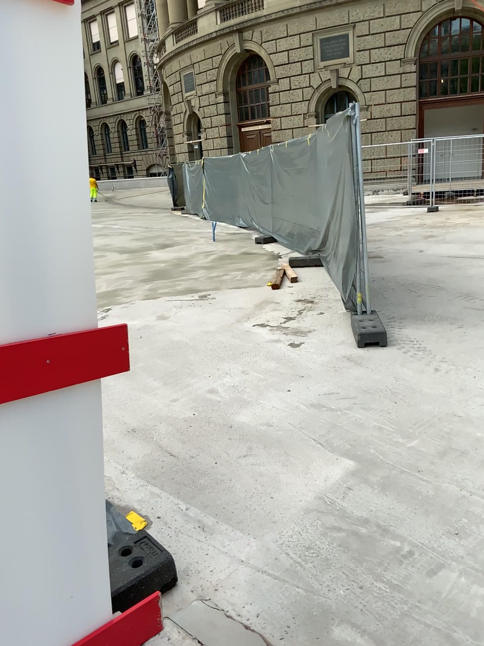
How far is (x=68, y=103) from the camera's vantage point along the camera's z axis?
139cm

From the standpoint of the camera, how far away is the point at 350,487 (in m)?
2.67

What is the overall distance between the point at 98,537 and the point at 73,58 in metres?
1.37

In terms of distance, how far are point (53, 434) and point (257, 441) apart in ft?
6.06

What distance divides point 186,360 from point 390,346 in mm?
1733

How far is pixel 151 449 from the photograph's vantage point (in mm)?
3180

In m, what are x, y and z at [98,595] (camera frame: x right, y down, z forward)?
(-0.46, 0.87, 1.70)

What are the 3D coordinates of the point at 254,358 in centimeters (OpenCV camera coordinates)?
(10, 31, 451)

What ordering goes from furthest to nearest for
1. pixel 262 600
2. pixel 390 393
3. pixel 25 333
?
pixel 390 393
pixel 262 600
pixel 25 333

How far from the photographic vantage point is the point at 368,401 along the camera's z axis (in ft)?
11.8

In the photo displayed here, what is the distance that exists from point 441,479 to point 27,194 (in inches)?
90.9

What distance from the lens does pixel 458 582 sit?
204 centimetres

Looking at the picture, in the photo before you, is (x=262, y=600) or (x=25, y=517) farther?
(x=262, y=600)

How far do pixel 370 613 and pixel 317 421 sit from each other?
4.96ft

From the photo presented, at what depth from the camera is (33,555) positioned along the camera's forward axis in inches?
59.4

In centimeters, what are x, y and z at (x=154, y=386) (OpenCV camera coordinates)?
(-68, 49, 409)

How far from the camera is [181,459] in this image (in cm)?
305

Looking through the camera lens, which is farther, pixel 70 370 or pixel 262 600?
pixel 262 600

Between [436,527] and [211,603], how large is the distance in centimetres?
103

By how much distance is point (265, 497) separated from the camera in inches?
104

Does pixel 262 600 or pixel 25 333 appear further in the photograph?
pixel 262 600

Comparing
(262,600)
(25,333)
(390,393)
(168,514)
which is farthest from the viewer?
(390,393)

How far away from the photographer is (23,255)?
1.36 m
